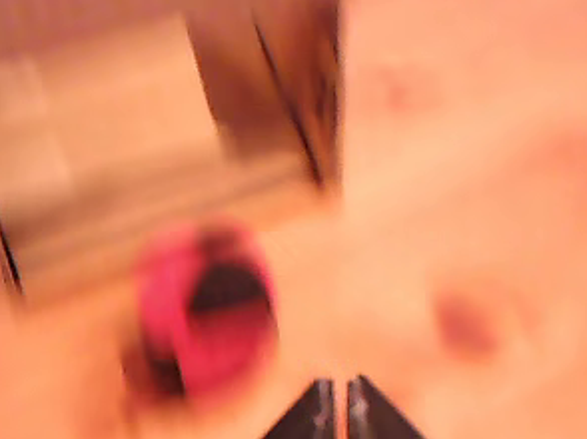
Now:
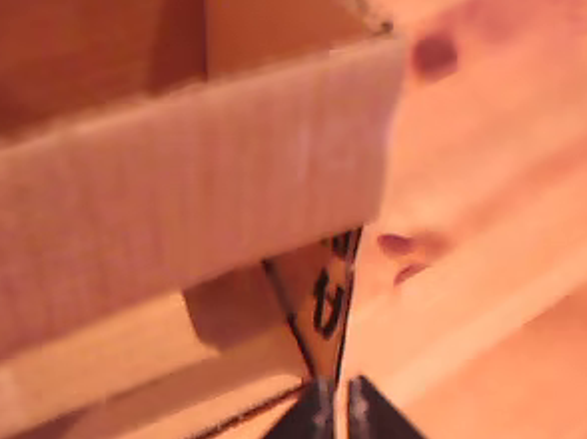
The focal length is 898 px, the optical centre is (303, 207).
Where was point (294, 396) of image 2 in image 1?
[298, 185]
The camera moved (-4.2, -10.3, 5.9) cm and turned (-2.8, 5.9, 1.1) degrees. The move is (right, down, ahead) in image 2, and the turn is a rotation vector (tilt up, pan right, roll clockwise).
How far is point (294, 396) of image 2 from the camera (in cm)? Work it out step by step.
Same point in image 1: (298, 185)
Lens distortion: small
With the camera's turn undone = (298, 185) rotated by (2.8, -5.9, -1.1) degrees = (204, 142)
Parallax in y = 142 - 396 = -254 px
Pixels from centre = 142 - 207 = -65 px
Depth = (focal length * move down - pixels from centre * move ahead) / parallax = (898 * (-10.3) - (-65) * 5.9) / (-254) = (-9249.4 - (-383.5)) / (-254) = -8865.9 / (-254) = 34.9 cm
